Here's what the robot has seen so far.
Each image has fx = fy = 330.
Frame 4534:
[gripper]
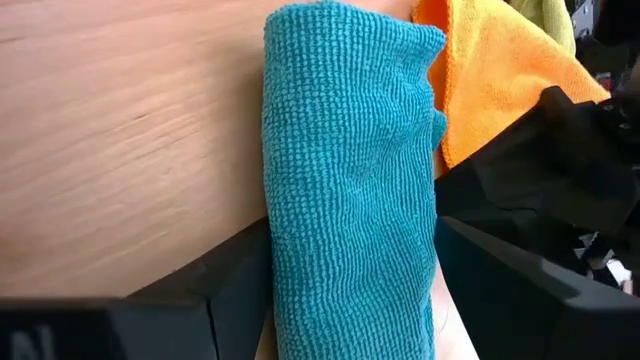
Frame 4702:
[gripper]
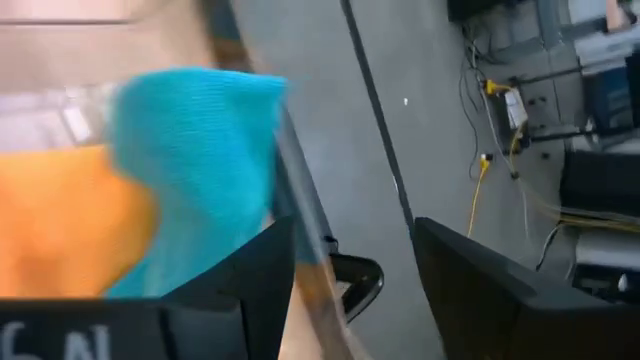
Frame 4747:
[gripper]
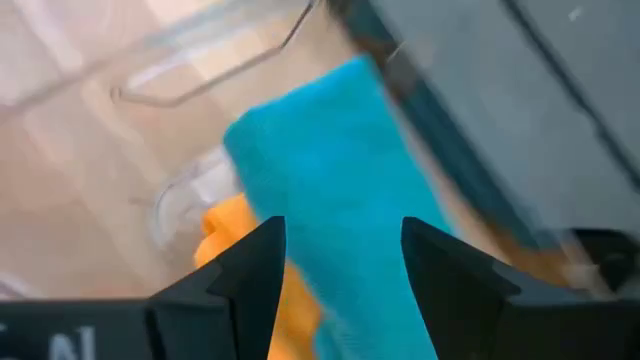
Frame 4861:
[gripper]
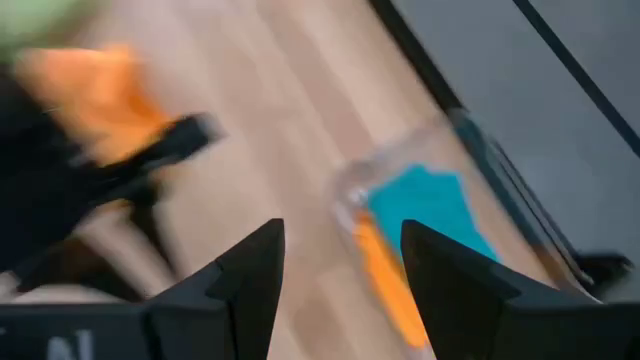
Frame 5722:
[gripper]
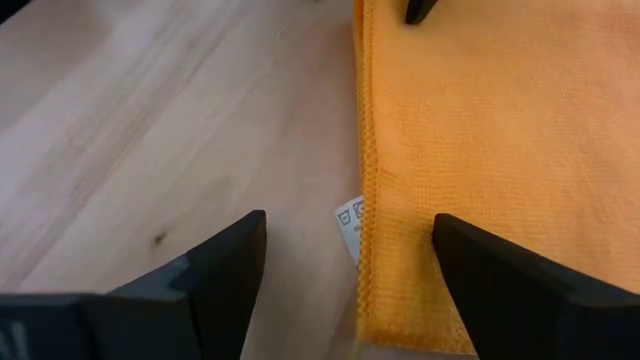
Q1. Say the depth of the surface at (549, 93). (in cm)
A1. 13.4

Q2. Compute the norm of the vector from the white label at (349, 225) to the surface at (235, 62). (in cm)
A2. 8.2

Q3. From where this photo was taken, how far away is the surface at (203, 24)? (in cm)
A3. 14.1

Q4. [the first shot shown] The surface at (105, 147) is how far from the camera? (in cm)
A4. 7.3

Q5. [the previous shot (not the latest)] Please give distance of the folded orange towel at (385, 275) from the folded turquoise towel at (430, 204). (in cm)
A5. 8.6

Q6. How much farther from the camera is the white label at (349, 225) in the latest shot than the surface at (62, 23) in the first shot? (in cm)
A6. 4.4

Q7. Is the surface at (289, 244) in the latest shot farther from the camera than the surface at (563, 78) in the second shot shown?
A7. No.

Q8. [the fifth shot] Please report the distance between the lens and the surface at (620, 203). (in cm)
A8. 11.4

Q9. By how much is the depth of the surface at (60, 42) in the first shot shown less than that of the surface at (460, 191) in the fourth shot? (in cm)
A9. 26.4

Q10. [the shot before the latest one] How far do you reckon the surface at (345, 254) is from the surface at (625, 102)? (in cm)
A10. 168.3

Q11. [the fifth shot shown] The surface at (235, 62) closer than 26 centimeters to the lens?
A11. Yes.

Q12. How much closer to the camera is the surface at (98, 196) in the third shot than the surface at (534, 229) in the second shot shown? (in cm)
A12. 283.0

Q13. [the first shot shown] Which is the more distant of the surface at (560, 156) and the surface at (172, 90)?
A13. surface at (560, 156)

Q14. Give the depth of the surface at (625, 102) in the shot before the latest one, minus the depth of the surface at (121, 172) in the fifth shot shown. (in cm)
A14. 126.6

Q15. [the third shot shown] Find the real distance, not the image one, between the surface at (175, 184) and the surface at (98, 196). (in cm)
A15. 4.0

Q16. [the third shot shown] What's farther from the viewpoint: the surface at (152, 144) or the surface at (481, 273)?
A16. surface at (152, 144)

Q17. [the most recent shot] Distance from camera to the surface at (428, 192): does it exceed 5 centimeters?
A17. Yes.

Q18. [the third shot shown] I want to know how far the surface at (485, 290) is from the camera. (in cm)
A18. 6.5

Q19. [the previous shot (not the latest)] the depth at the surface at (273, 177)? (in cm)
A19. 37.5

